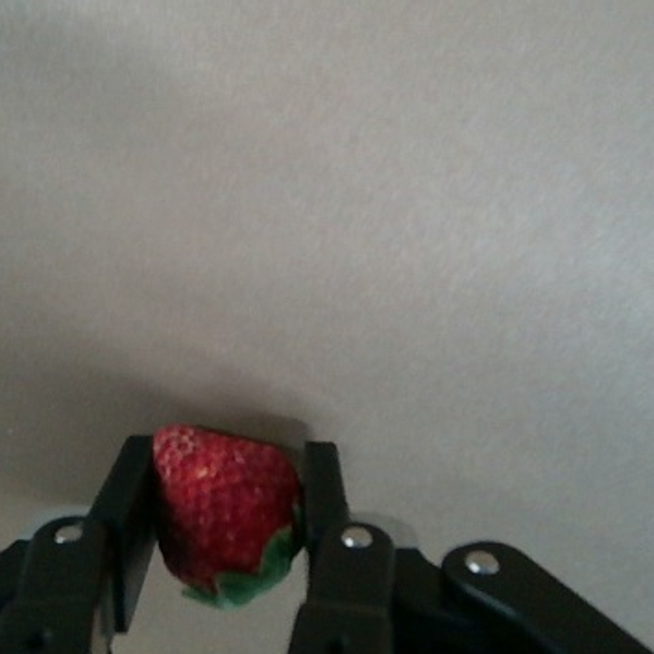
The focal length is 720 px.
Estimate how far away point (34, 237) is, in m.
0.150
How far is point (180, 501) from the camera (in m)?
0.137
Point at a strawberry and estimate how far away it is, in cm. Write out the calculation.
Location: (220, 510)
Opposite edges: (227, 435), (227, 606)
Apparent span = 606 - 435 = 171 px
Actual span ≈ 3.2 cm
Depth = focal length · actual span / apparent span = 720 · 3.2 / 171 = 13.5 cm
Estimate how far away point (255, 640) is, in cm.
16.5
